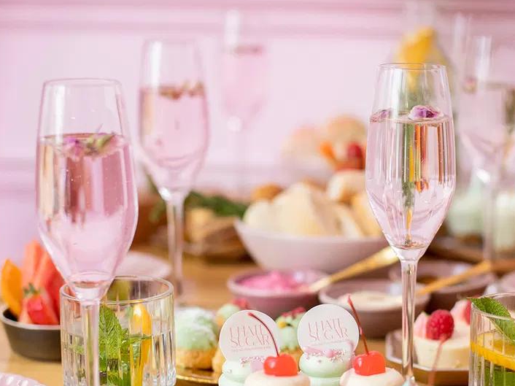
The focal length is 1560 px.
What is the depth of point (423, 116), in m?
1.037
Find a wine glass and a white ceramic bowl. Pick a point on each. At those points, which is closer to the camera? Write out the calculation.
Wine glass: at (85, 195), depth ≈ 95.0 cm
White ceramic bowl: at (306, 249), depth ≈ 152.0 cm
Comparison: 95.0 < 152.0
Answer: wine glass
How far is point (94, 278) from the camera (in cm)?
99.2
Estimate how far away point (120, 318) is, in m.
1.092
